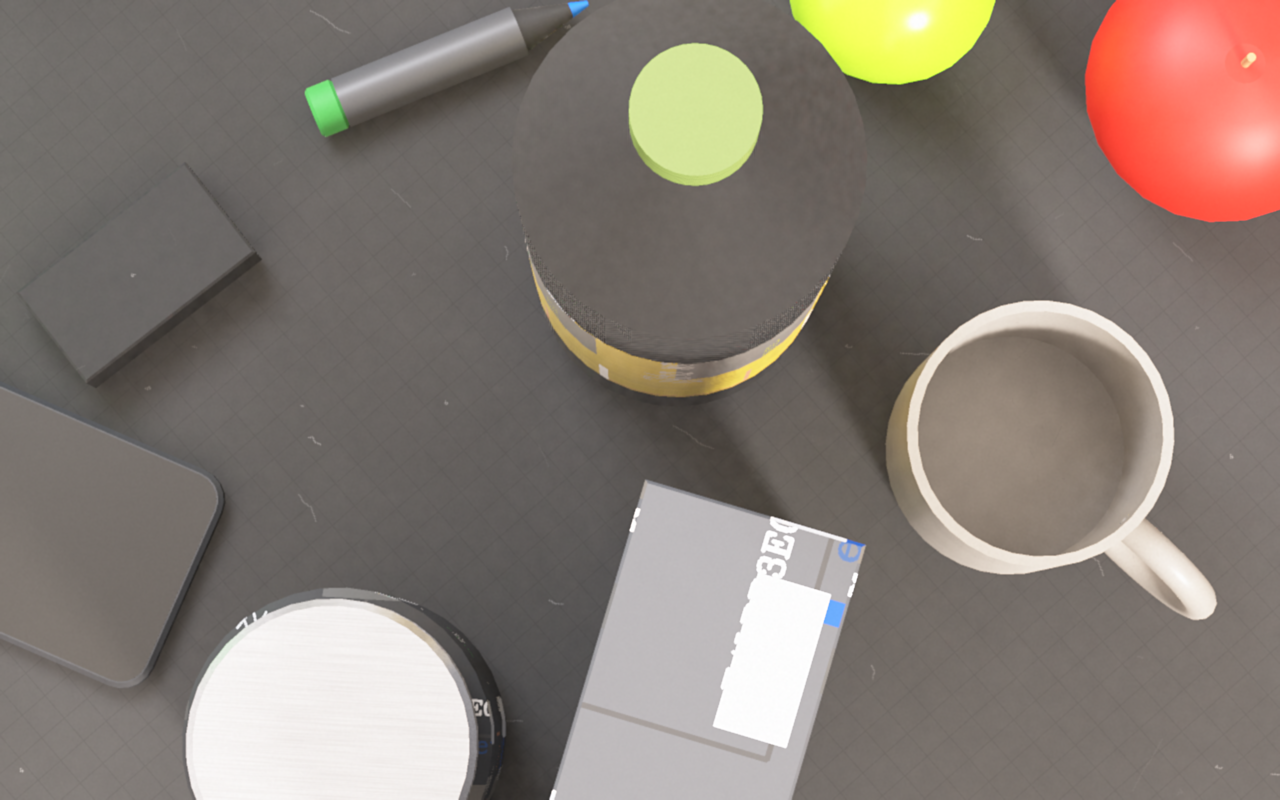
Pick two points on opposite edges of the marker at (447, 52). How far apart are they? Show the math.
Physical size ≈ 1.6 cm
Edges: (441, 35), (460, 82)
Apparent size = √((460 − 441)² + (82 − 35)²) = 51 px
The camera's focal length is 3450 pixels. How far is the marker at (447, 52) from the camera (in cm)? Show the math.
Depth = focal length × physical size ÷ apparent size = 3450 × 1.6 ÷ 51 = 108.2 cm
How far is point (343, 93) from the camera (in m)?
1.073
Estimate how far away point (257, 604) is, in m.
1.077
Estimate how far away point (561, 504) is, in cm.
107.9
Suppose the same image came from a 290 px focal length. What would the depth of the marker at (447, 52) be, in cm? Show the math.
Depth = focal length × physical size ÷ apparent size = 290 × 1.6 ÷ 51 = 9.1 cm
